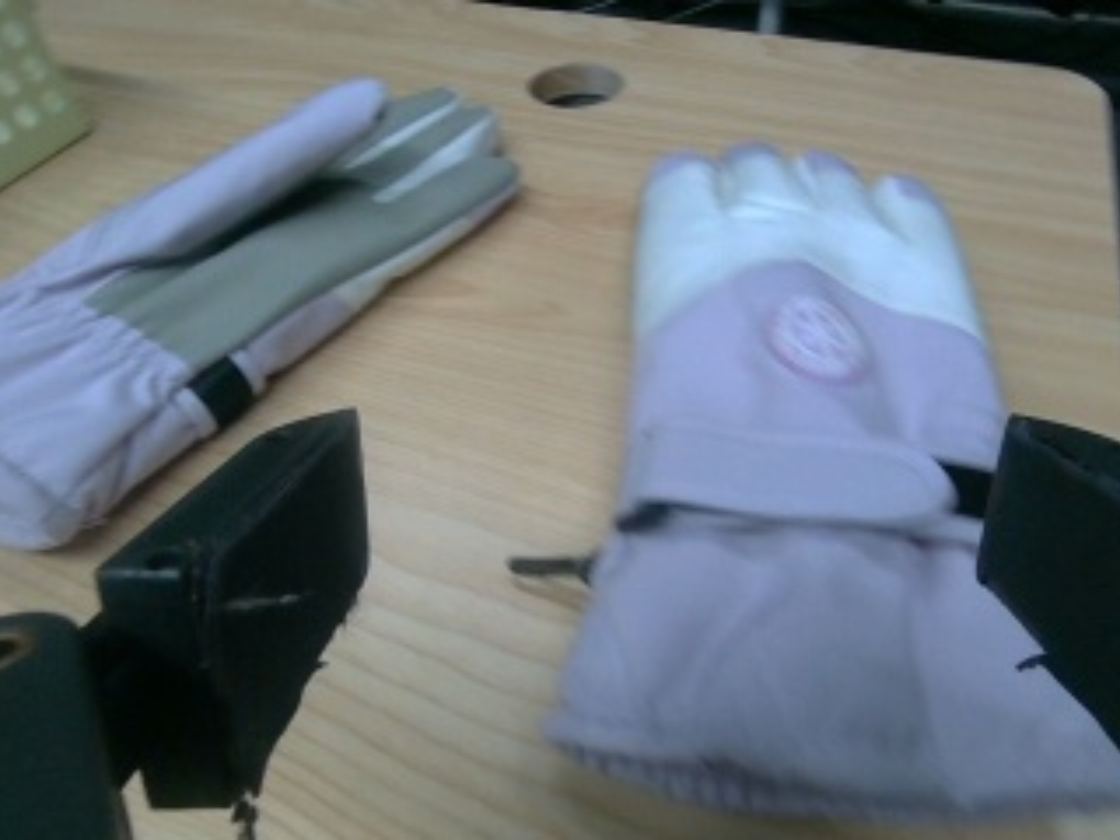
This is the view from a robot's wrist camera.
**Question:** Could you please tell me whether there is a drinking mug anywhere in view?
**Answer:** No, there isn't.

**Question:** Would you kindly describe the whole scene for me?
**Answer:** Two light purple and white gloves lie on a wood-grain tabletop, one with its grey palm showing and the other with its back facing up. A round hole is cut in the table near the far edge, and part of a yellowish-green perforated object shows at the upper left. Dark gripper jaws reach in from both sides of the view.

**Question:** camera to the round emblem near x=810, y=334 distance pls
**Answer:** That's 8.2 inches.

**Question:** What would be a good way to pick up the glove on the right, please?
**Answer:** Gently pinch the soft fabric across the wrist area and lift it slowly so that it doesn't slip out.

